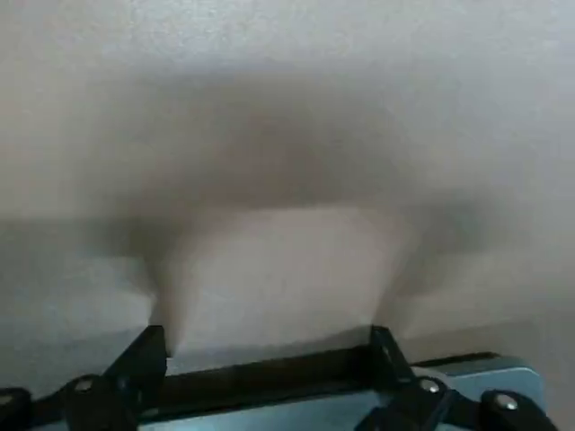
Query: Which of point column 393, row 18 and point column 187, row 284 is at the greater distance from the camera? Use a full sentence.
Result: When point column 393, row 18 and point column 187, row 284 are compared by camera distance, the farther is point column 187, row 284.
